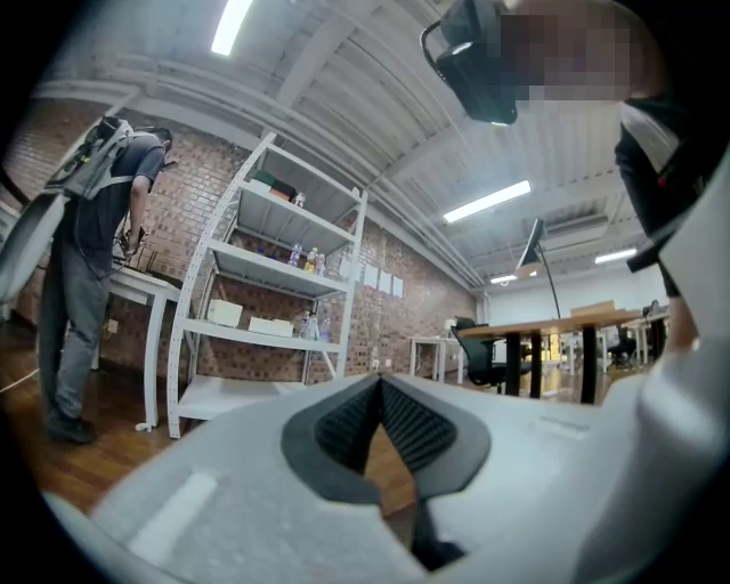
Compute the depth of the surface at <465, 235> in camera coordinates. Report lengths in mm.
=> approx. 2845 millimeters
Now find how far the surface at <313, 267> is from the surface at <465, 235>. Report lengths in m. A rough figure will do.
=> approx. 2.91 meters
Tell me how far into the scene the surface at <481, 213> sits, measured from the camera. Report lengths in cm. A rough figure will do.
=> approx. 250 centimeters
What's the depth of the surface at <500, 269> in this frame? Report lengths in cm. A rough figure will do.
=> approx. 369 centimeters
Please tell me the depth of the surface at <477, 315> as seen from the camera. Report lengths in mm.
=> approx. 4415 millimeters
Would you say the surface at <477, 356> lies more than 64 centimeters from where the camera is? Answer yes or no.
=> yes
